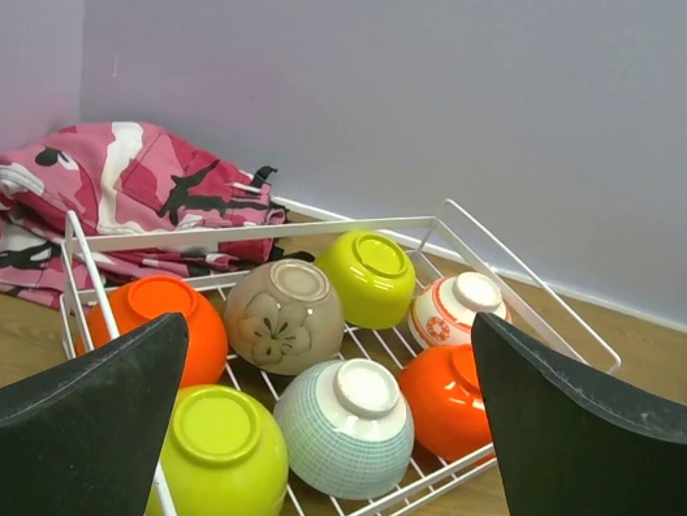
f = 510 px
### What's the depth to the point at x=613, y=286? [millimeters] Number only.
834

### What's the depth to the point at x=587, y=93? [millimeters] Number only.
653

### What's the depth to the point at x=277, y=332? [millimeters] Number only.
407

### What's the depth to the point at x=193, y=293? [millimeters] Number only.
382

